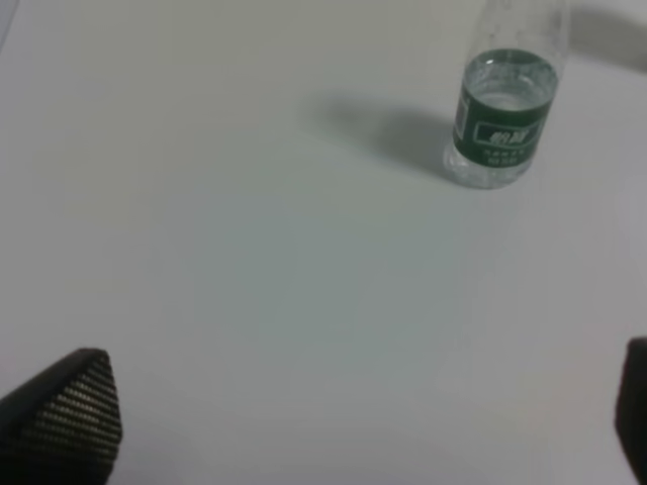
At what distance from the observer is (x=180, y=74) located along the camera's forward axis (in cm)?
53.7

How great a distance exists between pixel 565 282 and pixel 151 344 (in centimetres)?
27.2

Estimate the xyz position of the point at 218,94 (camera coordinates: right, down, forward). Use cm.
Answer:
(-8.7, -12.2, 52.1)

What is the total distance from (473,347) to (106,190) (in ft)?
0.944

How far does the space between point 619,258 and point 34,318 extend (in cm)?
38.9

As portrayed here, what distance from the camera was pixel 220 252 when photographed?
430mm

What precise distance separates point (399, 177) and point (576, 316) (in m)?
0.157

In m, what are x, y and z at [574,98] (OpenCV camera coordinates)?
(0.206, -0.115, 0.506)

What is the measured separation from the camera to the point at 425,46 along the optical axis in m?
0.548

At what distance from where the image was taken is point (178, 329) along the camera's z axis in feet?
1.303

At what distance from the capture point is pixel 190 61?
54.7 centimetres

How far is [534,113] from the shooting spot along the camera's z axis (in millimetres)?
397

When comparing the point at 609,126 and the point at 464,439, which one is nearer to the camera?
the point at 464,439

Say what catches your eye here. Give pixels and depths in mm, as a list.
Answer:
- bottle [502, 106]: 395 mm

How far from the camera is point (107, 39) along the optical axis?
56.7 centimetres

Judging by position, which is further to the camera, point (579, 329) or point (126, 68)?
point (126, 68)

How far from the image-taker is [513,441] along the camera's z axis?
1.157 feet
